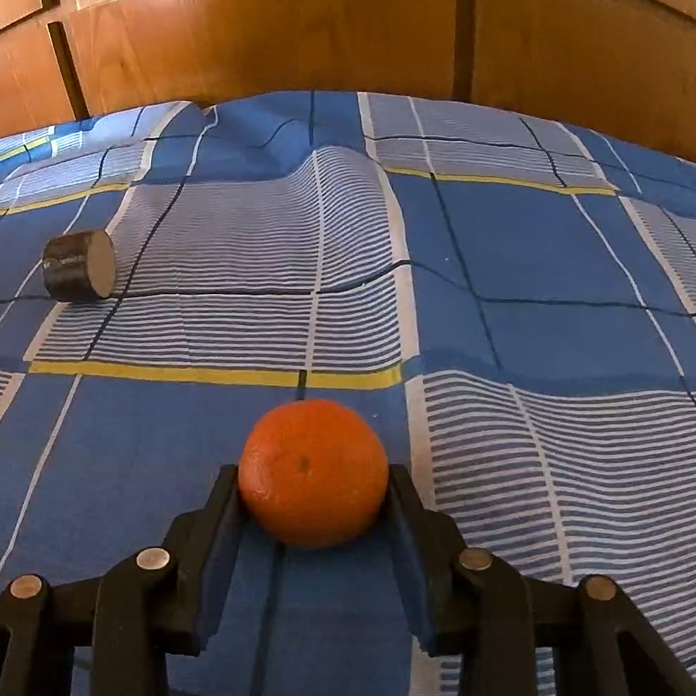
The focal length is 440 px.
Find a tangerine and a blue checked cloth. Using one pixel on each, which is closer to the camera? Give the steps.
Tangerine: pixel (312, 465), depth ≈ 9.9 cm
Blue checked cloth: pixel (562, 322), depth ≈ 16.3 cm
Depths: 9.9 < 16.3
Answer: tangerine
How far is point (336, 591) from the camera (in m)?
0.10
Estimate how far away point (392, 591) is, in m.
0.10
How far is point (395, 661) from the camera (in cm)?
8.9
